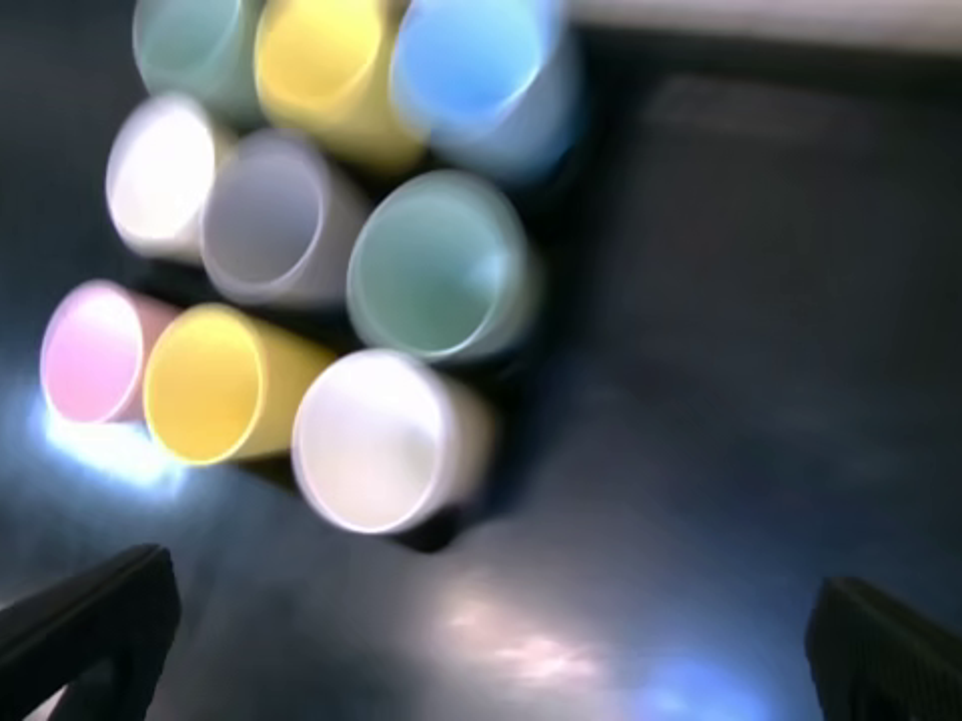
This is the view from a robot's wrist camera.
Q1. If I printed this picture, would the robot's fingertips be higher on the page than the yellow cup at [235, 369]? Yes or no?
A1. no

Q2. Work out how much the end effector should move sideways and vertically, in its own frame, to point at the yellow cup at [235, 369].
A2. 0.141 m to the left, 0.092 m down

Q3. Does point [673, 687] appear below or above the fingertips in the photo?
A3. below

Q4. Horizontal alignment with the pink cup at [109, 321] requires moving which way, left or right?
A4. left

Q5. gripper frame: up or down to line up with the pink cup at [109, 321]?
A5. down

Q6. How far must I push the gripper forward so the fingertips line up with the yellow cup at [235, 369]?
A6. around 0.230 m

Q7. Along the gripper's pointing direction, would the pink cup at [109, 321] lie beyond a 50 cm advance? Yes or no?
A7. no

